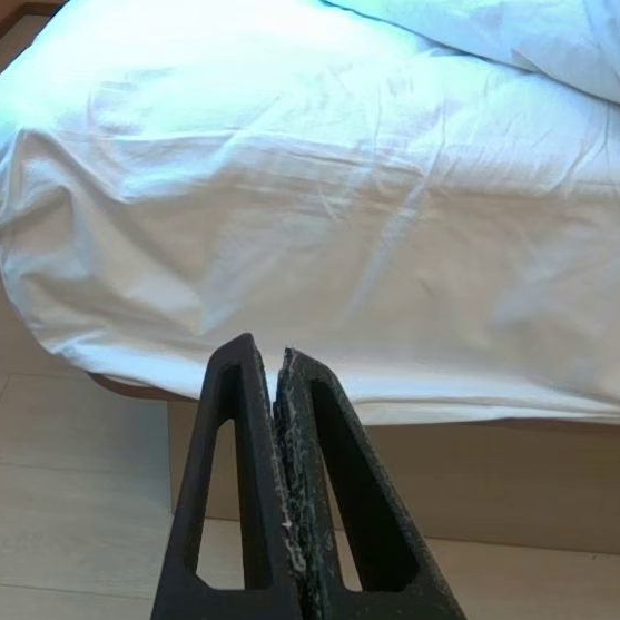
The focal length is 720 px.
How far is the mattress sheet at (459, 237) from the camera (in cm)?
62.7
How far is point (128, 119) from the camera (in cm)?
60.6
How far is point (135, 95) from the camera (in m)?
0.612
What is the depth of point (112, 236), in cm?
63.7
